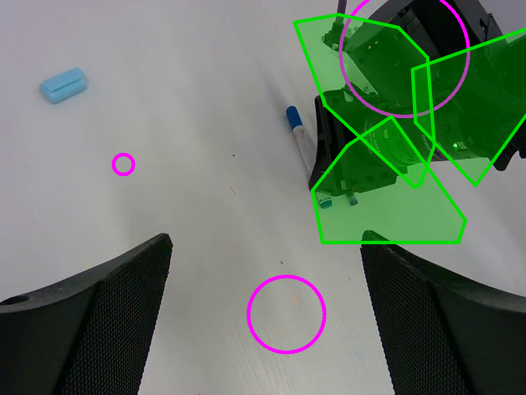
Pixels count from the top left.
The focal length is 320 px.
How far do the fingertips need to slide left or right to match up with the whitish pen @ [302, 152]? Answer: Roughly 47 millimetres right.
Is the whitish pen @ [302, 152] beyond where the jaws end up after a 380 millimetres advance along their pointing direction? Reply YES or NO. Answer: NO
